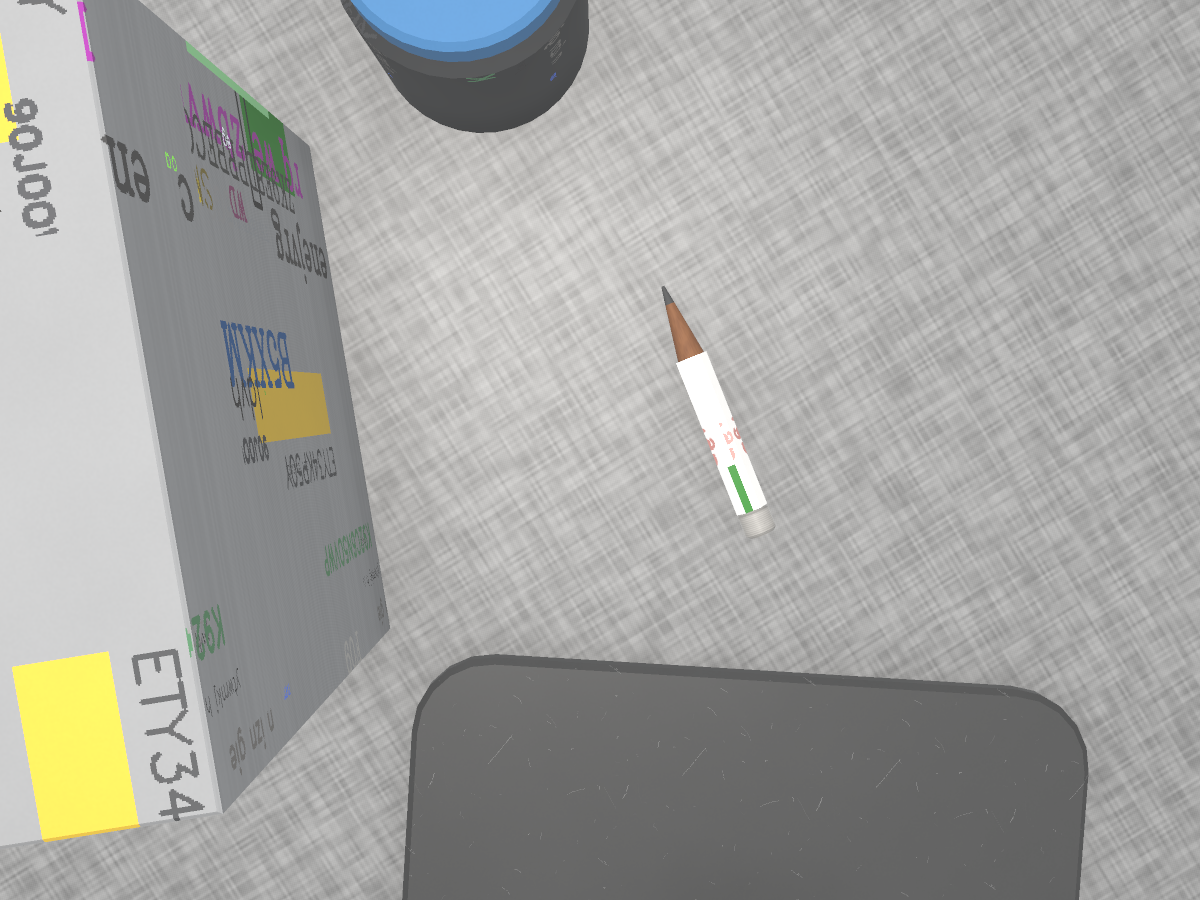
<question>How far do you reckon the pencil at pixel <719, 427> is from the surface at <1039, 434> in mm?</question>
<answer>106</answer>
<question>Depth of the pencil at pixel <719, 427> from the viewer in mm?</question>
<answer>465</answer>
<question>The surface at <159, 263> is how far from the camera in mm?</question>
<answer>282</answer>
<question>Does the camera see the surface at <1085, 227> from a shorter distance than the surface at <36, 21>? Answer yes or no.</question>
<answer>No.</answer>
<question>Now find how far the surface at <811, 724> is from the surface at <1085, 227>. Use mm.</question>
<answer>184</answer>
